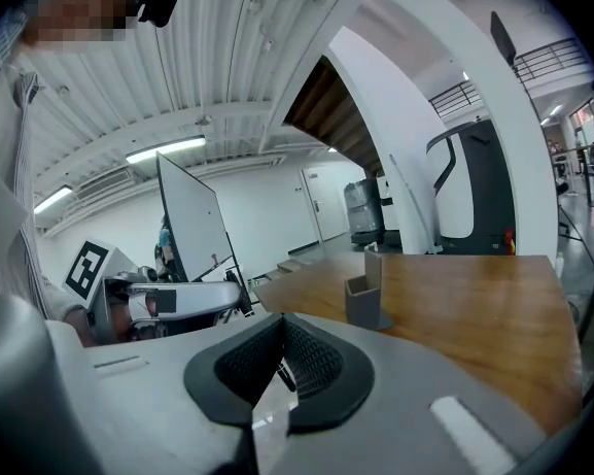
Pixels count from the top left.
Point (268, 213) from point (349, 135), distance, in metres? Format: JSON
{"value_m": 2.270}

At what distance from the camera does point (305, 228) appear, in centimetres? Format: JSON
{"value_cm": 378.8}

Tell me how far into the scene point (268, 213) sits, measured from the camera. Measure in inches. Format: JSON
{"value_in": 134.8}

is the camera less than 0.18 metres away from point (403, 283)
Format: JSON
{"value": false}

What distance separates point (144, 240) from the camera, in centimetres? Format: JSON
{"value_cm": 227.6}

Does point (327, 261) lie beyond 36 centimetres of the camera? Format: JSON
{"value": true}

